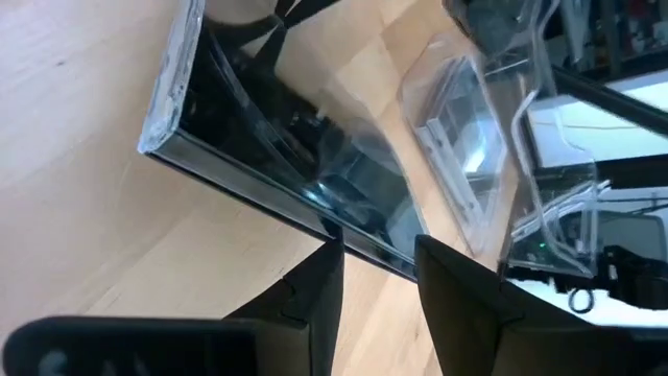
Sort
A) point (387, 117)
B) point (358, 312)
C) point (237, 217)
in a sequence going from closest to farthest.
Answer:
1. point (237, 217)
2. point (358, 312)
3. point (387, 117)

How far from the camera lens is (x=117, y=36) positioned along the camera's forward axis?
138 mm

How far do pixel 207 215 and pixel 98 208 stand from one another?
0.04 m

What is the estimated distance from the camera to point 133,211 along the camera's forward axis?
13.7 cm

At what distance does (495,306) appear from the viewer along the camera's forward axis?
0.199 feet

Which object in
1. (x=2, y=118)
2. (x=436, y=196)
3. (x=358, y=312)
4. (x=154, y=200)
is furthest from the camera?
(x=436, y=196)

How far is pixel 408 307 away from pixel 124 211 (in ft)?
0.72

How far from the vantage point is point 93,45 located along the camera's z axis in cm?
13.1

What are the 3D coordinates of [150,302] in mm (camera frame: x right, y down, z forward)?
(-77, 46, 138)

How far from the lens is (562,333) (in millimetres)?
43

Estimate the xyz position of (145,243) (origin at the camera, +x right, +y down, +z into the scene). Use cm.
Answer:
(-7.9, 2.2, 13.9)

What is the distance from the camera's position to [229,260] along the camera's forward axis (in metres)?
0.17

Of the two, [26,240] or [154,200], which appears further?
[154,200]

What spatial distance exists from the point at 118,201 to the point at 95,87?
0.04 meters

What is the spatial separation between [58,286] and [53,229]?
20mm

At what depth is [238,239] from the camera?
0.17m

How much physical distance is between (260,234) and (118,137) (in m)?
0.08

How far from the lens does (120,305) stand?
5.13 inches

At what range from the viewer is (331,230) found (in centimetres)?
12.4

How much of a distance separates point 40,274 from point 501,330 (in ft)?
0.47

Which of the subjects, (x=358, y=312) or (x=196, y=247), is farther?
(x=358, y=312)

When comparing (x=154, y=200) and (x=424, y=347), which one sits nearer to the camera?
(x=154, y=200)

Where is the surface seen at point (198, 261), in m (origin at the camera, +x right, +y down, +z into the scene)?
(-0.064, 0.032, 0.155)
